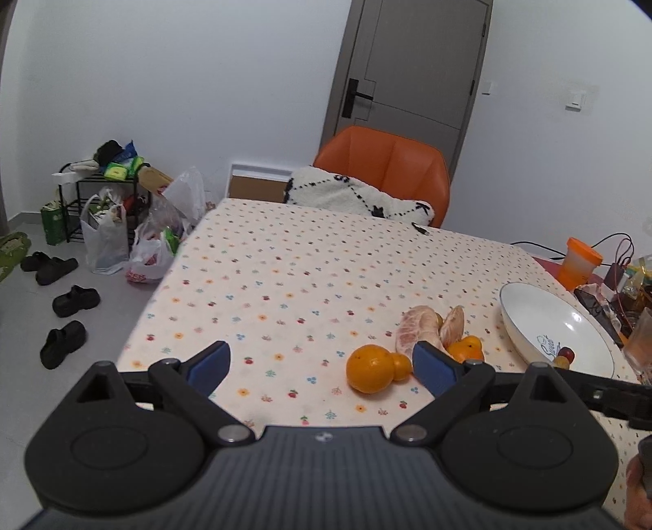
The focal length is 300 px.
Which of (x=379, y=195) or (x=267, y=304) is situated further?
(x=379, y=195)

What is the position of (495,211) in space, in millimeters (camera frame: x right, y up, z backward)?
(879, 311, -1361)

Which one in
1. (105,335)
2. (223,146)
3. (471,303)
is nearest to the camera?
(471,303)

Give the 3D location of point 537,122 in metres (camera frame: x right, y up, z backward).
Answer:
(0.991, 0.697, -1.019)

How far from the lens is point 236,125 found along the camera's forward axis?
4.902 feet

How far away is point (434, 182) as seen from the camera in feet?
3.001

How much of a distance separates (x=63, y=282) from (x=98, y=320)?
1.419ft

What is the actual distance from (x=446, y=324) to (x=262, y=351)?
169 millimetres

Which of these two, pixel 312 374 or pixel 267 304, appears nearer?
pixel 312 374

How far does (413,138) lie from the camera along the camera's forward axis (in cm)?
162.1

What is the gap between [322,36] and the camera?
50.21 inches

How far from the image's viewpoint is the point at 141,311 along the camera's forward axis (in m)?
1.204

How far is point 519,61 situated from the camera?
1050mm

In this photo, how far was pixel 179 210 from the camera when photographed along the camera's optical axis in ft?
4.706

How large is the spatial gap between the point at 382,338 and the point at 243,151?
1.577 meters

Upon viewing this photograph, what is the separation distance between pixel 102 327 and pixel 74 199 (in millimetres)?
1007

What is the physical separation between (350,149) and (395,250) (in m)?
0.632

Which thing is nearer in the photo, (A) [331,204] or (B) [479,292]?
(B) [479,292]

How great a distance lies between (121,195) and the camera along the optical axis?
1402mm

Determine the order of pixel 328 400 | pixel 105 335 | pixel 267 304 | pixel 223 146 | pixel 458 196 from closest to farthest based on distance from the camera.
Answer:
pixel 328 400 → pixel 267 304 → pixel 105 335 → pixel 223 146 → pixel 458 196

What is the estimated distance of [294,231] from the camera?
0.455m

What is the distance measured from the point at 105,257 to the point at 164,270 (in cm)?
38.3

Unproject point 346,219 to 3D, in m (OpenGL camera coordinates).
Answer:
(0.040, 0.096, -0.546)
